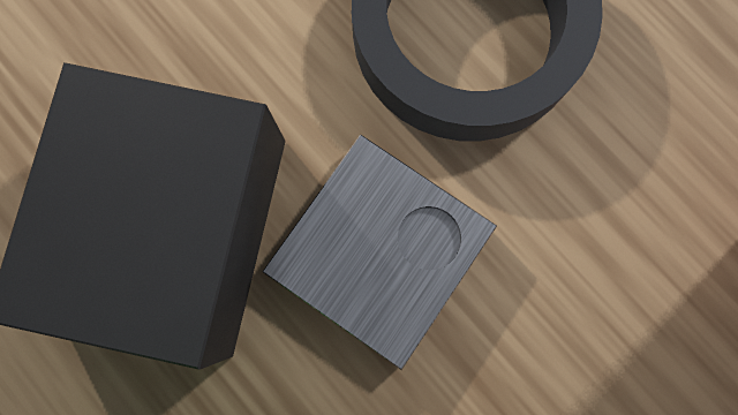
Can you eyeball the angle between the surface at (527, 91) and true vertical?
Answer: about 90°
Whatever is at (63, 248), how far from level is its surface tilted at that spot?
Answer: about 0°
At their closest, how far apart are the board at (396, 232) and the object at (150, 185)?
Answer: about 0.006 meters
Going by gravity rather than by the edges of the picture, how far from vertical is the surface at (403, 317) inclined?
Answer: about 90°
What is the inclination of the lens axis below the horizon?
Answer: about 81°
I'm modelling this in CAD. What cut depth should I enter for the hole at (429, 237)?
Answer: about 0.003 meters
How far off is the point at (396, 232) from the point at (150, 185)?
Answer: about 0.097 meters
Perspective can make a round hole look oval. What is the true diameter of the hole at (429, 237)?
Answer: about 0.026 meters
